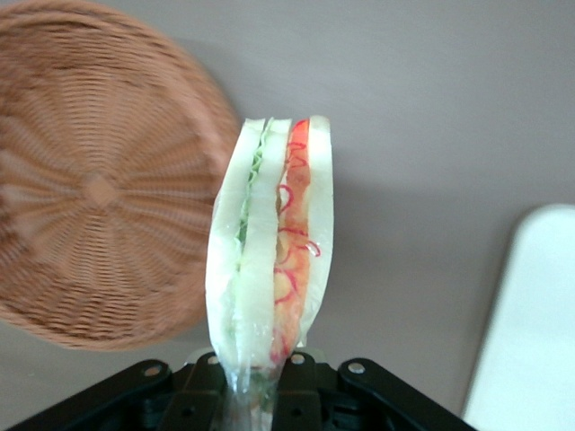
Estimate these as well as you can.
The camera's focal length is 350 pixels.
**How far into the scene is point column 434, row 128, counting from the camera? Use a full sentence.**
The distance between the camera and point column 434, row 128 comes out to 30.2 centimeters.

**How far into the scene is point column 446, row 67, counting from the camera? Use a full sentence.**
The distance between the camera and point column 446, row 67 comes out to 29.0 centimeters.

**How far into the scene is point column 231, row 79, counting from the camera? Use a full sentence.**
The distance between the camera and point column 231, row 79 comes out to 30.6 centimeters.

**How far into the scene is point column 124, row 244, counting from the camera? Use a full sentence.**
The distance between the camera and point column 124, row 244 comes out to 34.0 centimeters.

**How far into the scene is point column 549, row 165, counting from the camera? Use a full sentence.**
The distance between the camera and point column 549, row 165 comes out to 30.1 centimeters.

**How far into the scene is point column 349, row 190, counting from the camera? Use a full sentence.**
The distance between the camera and point column 349, row 190 comes out to 32.2 centimeters.

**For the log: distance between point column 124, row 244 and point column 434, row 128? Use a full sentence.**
Taking depth into account, point column 124, row 244 and point column 434, row 128 are 30.8 centimeters apart.

